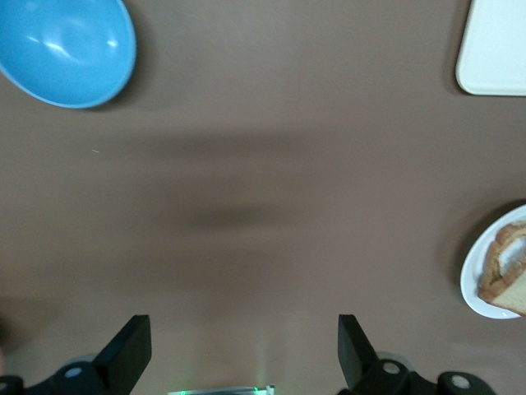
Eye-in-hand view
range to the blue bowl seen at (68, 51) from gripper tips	353 millimetres
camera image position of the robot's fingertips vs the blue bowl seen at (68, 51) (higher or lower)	lower
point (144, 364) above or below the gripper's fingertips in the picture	below
